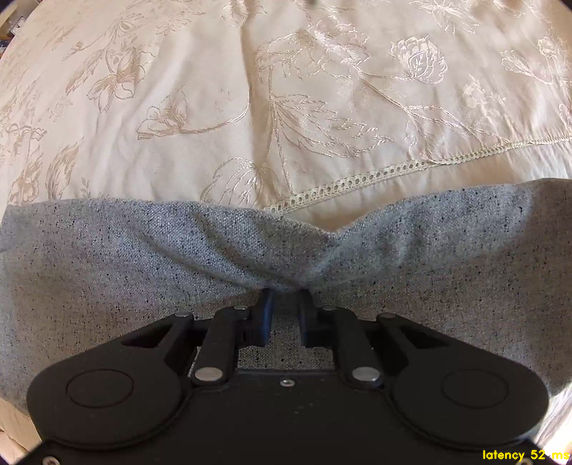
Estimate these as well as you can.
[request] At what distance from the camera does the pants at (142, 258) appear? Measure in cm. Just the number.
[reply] 13.6
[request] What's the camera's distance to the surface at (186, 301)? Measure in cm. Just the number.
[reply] 14.1
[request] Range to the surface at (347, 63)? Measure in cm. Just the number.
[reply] 15.8
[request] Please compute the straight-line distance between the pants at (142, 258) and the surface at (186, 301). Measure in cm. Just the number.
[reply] 3.5
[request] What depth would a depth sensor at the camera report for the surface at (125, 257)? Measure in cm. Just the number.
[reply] 13.7
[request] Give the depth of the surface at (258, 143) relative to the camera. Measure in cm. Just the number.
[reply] 15.4
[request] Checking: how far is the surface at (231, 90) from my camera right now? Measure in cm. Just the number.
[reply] 15.7
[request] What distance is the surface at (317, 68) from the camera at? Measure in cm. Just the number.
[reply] 15.7
